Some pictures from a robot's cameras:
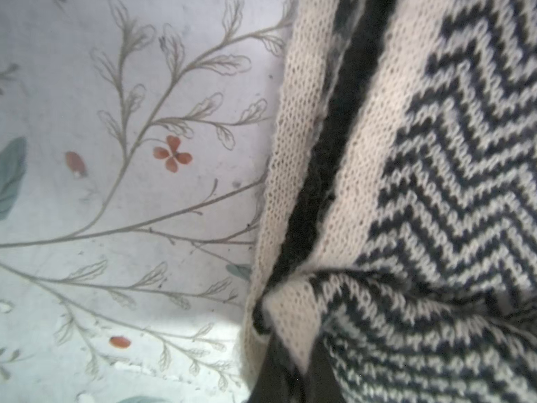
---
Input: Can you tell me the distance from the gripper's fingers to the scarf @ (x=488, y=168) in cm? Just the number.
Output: 9.1
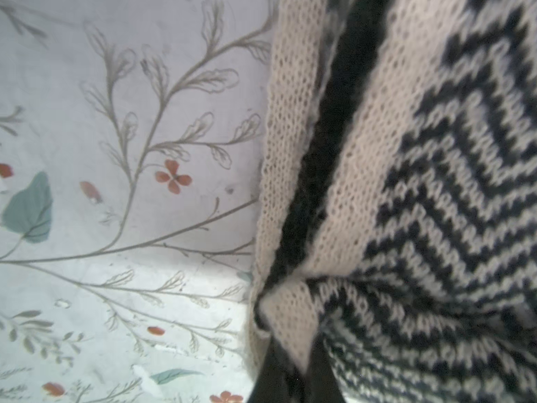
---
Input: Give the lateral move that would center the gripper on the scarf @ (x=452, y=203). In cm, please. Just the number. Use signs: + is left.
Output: -4.7
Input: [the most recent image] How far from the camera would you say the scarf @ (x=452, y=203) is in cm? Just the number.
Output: 7.2
